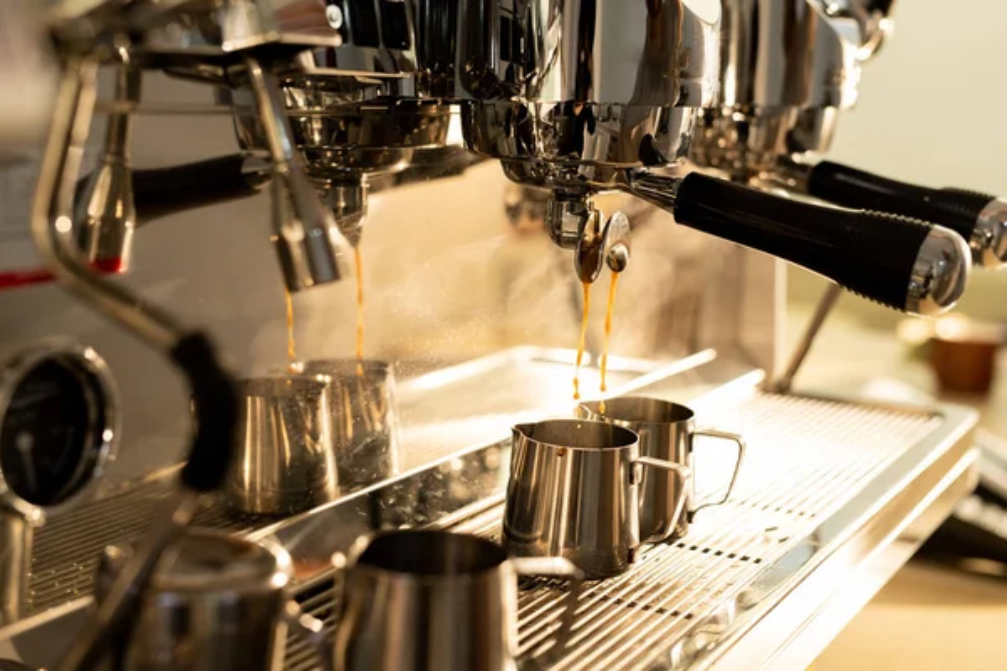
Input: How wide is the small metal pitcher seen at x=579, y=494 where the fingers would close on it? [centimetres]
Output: 7.4
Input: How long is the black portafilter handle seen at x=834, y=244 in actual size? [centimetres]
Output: 12.2
